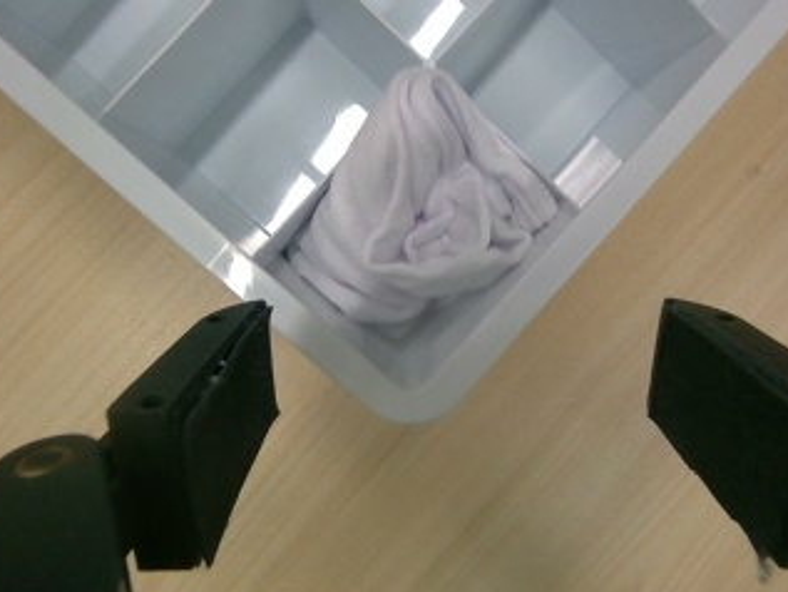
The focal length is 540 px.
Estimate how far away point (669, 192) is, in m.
0.23
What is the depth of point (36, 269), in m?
0.20
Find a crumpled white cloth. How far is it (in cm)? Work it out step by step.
Location: (423, 207)
Opposite edges: (324, 297), (498, 130)
Size in the image = √((498 − 324)² + (297 − 130)²) = 241 px
Actual size ≈ 7.4 cm
Distance = focal length × actual size ÷ size in the image = 540 × 7.4 ÷ 241 = 16.6 cm
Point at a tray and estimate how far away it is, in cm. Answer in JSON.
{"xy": [421, 404], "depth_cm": 13.7}
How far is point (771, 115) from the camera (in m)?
0.23
